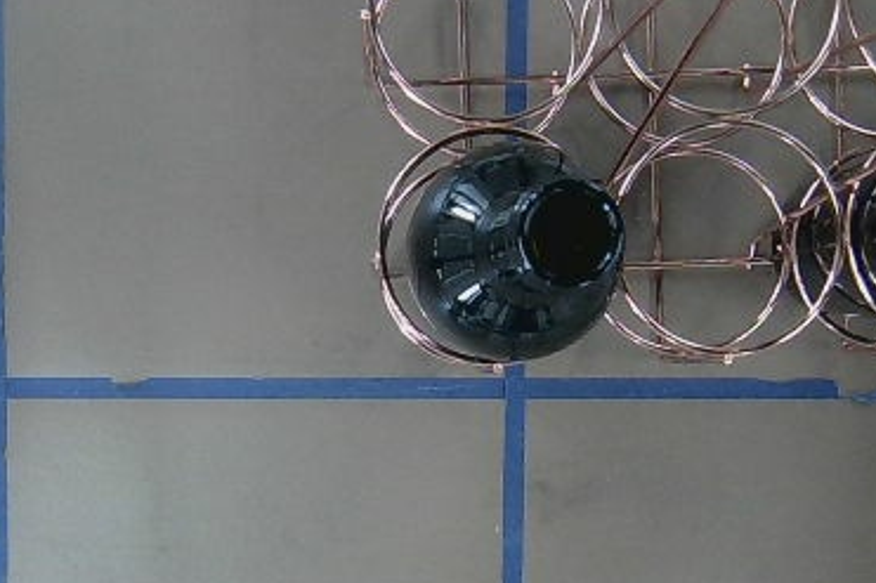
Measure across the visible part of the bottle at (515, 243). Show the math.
True size: about 6.9 cm
Opposite edges: (495, 148), (540, 356)
Size in the image = sqrt((540 - 495)^2 + (356 - 148)^2) = 213 px
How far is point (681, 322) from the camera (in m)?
0.512
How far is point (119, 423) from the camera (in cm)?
51.3
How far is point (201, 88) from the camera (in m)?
0.503
